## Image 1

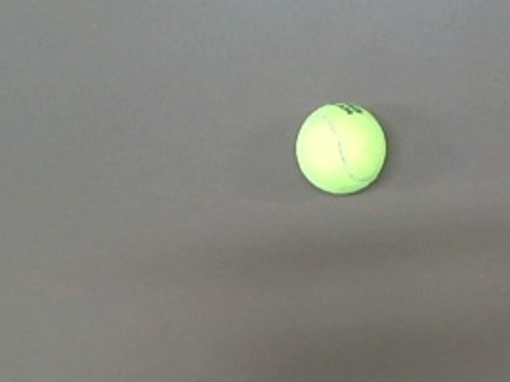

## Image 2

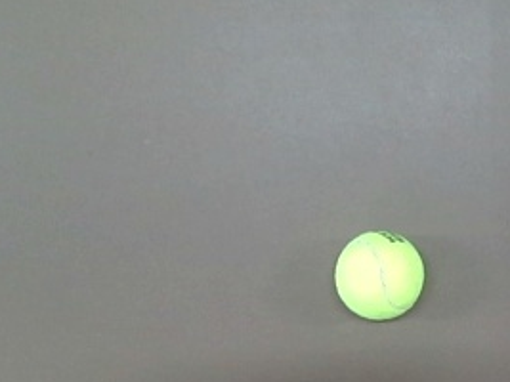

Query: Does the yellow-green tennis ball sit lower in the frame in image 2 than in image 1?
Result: yes
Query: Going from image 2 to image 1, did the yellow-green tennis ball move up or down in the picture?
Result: up
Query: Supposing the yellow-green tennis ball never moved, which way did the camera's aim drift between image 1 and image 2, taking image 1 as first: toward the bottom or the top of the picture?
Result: the top
